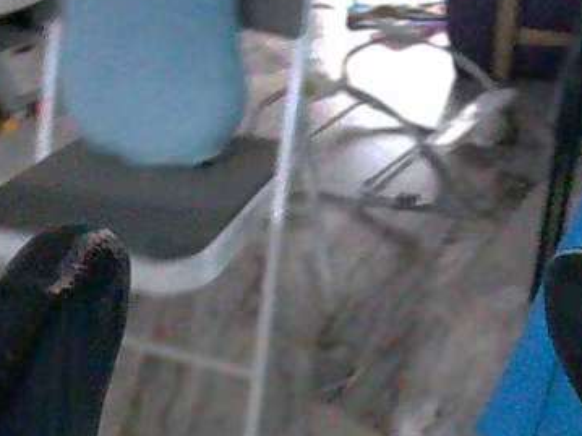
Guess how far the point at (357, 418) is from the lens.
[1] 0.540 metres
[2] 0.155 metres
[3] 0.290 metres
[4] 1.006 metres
4
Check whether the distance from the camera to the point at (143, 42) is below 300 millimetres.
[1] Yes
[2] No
2
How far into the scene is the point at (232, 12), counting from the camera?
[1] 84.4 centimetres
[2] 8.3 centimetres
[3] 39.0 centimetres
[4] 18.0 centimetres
1
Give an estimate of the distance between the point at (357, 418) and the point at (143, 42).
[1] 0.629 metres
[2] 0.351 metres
1
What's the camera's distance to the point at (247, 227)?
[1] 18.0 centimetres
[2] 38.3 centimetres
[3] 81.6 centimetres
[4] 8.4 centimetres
3
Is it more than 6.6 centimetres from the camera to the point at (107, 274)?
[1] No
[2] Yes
2
